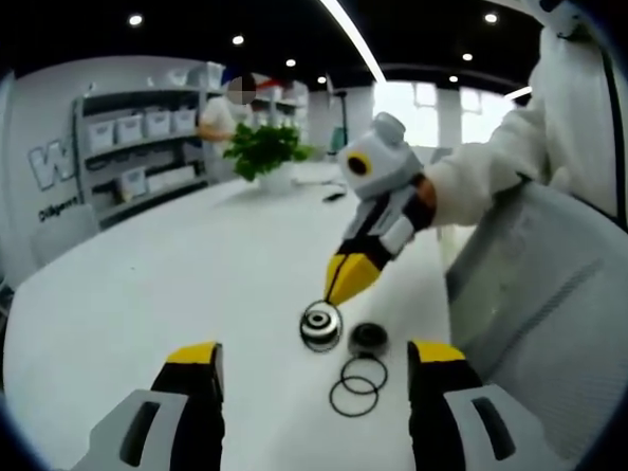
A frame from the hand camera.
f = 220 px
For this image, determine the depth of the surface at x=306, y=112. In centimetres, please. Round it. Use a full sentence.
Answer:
The distance from the camera to the surface at x=306, y=112 is 432 cm.
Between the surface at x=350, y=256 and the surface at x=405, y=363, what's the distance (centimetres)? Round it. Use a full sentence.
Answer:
Measured point to point, the surface at x=350, y=256 and the surface at x=405, y=363 are 13 cm apart.
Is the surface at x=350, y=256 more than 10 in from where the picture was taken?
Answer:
No.
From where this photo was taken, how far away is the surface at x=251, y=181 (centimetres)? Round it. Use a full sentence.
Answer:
The distance between the lens and the surface at x=251, y=181 is 87 cm.
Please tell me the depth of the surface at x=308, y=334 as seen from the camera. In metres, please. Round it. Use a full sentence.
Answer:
The estimated depth of the surface at x=308, y=334 from the camera is 0.22 m.
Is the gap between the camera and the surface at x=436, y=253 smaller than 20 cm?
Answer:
No.
